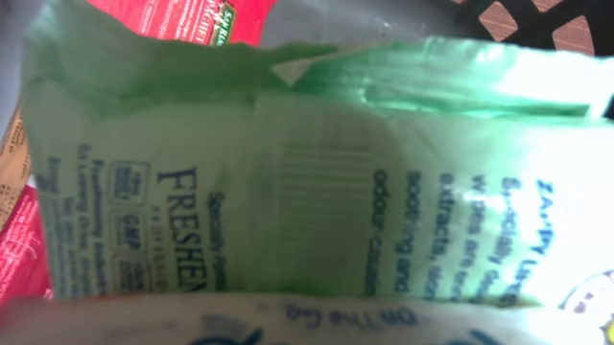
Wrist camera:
the surface at x=415, y=299/the surface at x=26, y=272 closer to camera ... the surface at x=415, y=299
larger camera distance the surface at x=389, y=271 or the surface at x=338, y=17 ... the surface at x=338, y=17
closer: the surface at x=31, y=202 or the surface at x=161, y=289 ... the surface at x=161, y=289
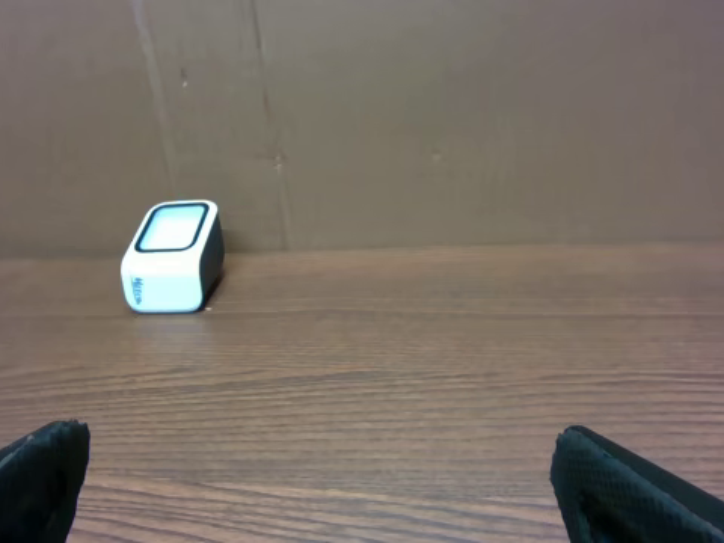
the surface at x=314, y=305/the surface at x=144, y=136 closer to camera ... the surface at x=314, y=305
larger camera distance the surface at x=8, y=349 or the surface at x=557, y=214 ... the surface at x=557, y=214
closer: the surface at x=539, y=80 or the surface at x=579, y=420 ... the surface at x=579, y=420
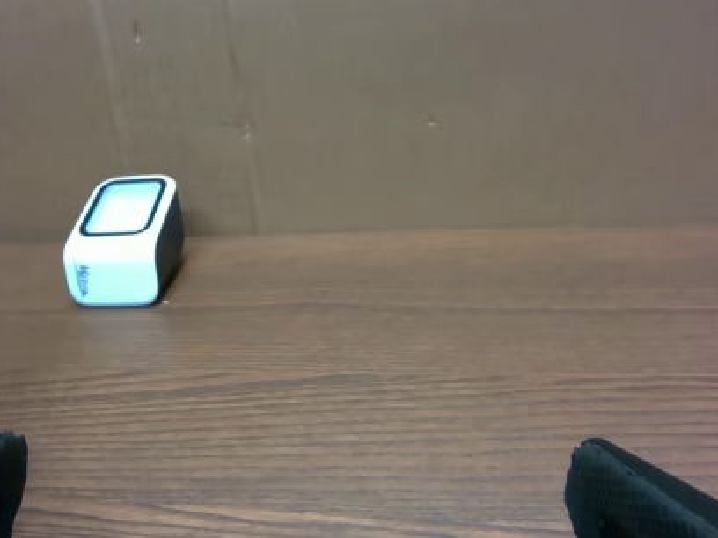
the surface at x=646, y=510/the surface at x=560, y=11 closer to camera ... the surface at x=646, y=510
larger camera distance the surface at x=240, y=354 or the surface at x=104, y=41 ... the surface at x=104, y=41
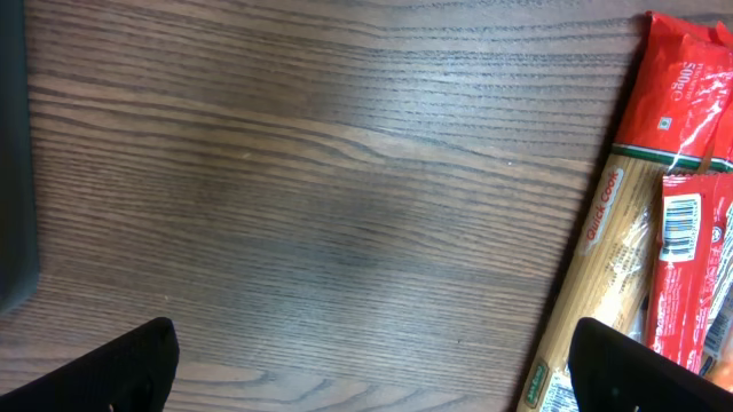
the surface at x=521, y=303/the surface at x=712, y=221 closer to camera ... the surface at x=712, y=221
